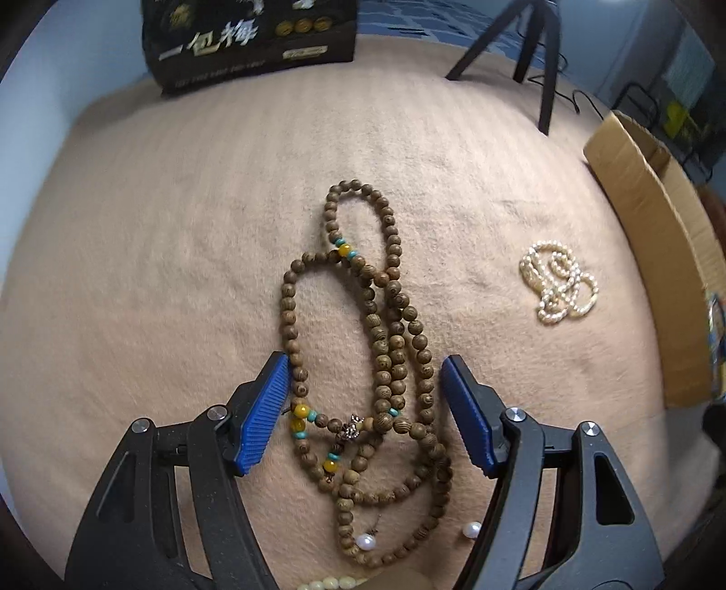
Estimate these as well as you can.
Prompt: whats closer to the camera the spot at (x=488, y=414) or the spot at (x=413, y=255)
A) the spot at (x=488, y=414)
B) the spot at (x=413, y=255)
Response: A

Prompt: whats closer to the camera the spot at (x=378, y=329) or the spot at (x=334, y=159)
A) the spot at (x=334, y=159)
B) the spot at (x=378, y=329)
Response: B

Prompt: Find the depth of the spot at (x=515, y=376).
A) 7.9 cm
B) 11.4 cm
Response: B

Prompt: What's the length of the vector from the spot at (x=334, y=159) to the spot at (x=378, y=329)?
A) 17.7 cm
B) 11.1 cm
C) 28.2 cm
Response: B

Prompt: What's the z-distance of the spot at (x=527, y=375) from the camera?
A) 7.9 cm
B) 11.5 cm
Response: B

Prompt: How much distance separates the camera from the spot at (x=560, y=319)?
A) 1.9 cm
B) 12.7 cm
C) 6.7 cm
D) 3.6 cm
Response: B

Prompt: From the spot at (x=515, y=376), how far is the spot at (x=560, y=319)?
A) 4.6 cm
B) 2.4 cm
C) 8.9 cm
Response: A

